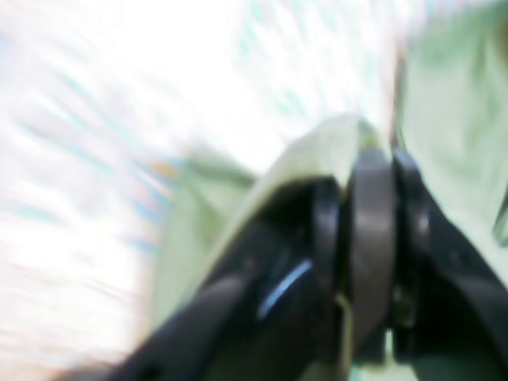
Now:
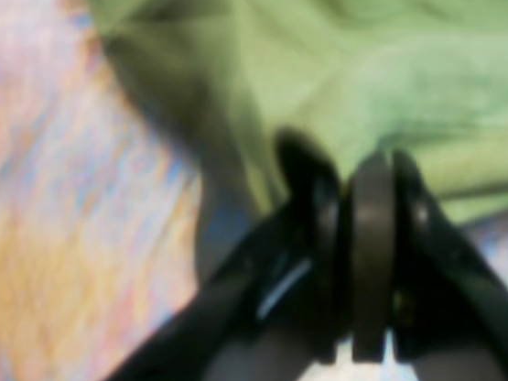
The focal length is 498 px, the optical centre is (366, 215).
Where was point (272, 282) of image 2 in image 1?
on the gripper
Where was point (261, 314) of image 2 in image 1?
on the gripper
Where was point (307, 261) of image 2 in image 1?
on the gripper
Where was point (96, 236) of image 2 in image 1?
out of view
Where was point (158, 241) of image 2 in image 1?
out of view
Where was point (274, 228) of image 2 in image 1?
on the gripper
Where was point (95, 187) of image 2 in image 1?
out of view
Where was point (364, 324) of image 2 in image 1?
on the gripper
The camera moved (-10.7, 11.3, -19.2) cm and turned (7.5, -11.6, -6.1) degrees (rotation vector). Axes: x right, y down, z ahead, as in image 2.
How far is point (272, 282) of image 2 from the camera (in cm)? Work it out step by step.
Match in image 1: it moves with the camera, so can't triangulate
Depth ~ 8.3 cm
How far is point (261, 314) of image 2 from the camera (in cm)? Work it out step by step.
Match in image 1: it moves with the camera, so can't triangulate
Depth ~ 7.8 cm
